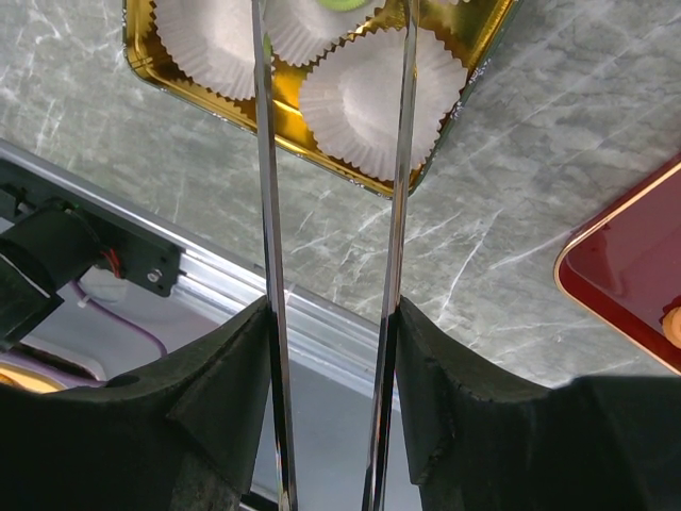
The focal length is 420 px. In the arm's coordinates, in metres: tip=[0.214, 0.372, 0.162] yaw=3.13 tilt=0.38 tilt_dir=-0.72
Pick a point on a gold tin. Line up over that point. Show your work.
Gold tin: pixel (469, 29)
Spot straight below the gripper: (397, 175)
Gap right in the picture ≈ 0.027 m
Gap up in the picture ≈ 0.072 m
Picture right, in the arm's axes = (cos(yaw), sin(yaw)) = (cos(3.13), sin(3.13)) = (-1.000, 0.012)
Picture up, in the arm's axes = (-sin(yaw), cos(yaw)) = (-0.012, -1.000)
Move = gap right * picture right + gap up * picture up = 0.027 * (-1.000, 0.012) + 0.072 * (-0.012, -1.000) = (-0.028, -0.072) m
New position = tip + move = (0.214, 0.372) + (-0.028, -0.072) = (0.186, 0.300) m
Length of the move = sqrt((-0.028)^2 + (-0.072)^2) = 0.077 m
Lined up before the move (within 0.02 m)? 0.077 >= 0.02, so no
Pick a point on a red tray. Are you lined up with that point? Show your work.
Red tray: pixel (618, 266)
Spot straight below the gripper: (397, 175)
Gap right in the picture ≈ 0.140 m
Gap up in the picture ≈ -0.061 m
Picture right, in the arm's axes = (cos(yaw), sin(yaw)) = (cos(3.13), sin(3.13)) = (-1.000, 0.012)
Picture up, in the arm's axes = (-sin(yaw), cos(yaw)) = (-0.012, -1.000)
Move = gap right * picture right + gap up * picture up = 0.140 * (-1.000, 0.012) + (-0.061) * (-0.012, -1.000) = (-0.139, 0.063) m
New position = tip + move = (0.214, 0.372) + (-0.139, 0.063) = (0.075, 0.435) m
Length of the move = sqrt((-0.139)^2 + 0.063^2) = 0.153 m
Lined up (within 0.02 m)? 0.153 >= 0.02, so no
